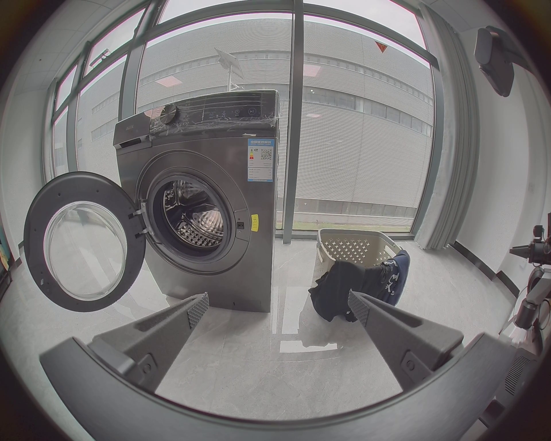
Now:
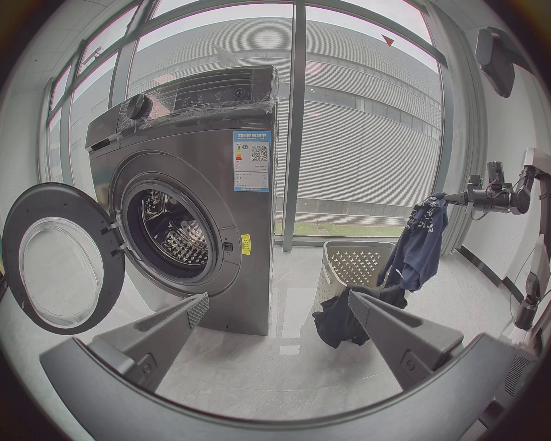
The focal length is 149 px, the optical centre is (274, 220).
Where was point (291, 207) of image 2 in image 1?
[290, 203]
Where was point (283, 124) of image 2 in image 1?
[283, 125]
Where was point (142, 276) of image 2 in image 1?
[160, 257]
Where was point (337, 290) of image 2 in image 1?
[328, 266]
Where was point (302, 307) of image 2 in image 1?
[301, 290]
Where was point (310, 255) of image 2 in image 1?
[308, 247]
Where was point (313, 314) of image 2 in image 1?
[309, 290]
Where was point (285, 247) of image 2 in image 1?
[285, 240]
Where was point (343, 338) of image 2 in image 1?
[336, 313]
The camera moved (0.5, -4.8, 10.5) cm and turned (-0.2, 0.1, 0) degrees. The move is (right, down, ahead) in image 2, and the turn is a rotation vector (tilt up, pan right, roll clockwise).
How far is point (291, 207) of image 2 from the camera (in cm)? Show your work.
Match in image 1: (290, 203)
Lens distortion: small
Without the rotation = (290, 203) rotated by (0.2, -0.1, 0) degrees = (290, 202)
Shift in y = 202 - 207 = -5 px, too small to triangulate
Depth by eye ≈ 96.5 cm
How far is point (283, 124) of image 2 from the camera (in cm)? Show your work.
Match in image 1: (283, 125)
Lens distortion: too large to triangulate
Depth by eye ≈ 81.4 cm
